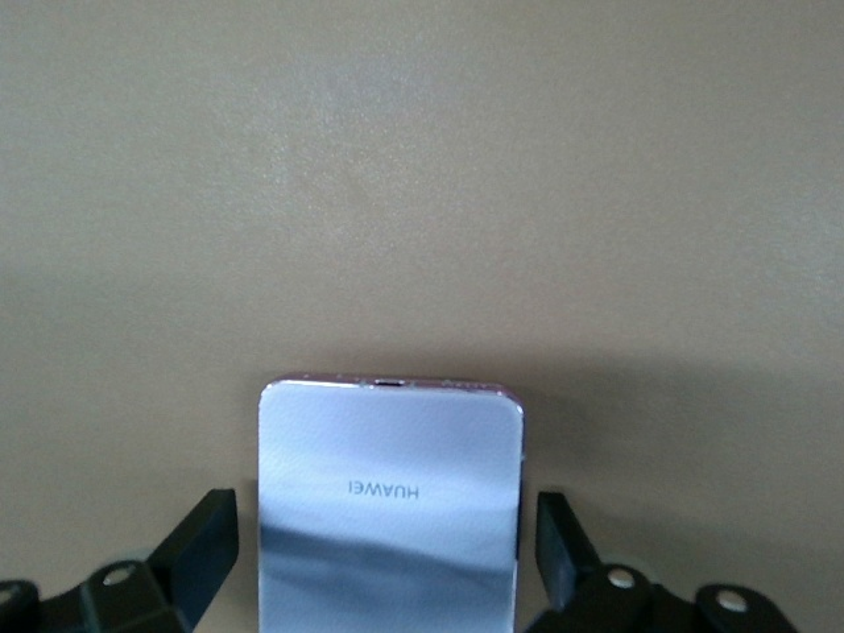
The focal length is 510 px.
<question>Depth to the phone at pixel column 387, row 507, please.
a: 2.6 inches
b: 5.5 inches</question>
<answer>b: 5.5 inches</answer>
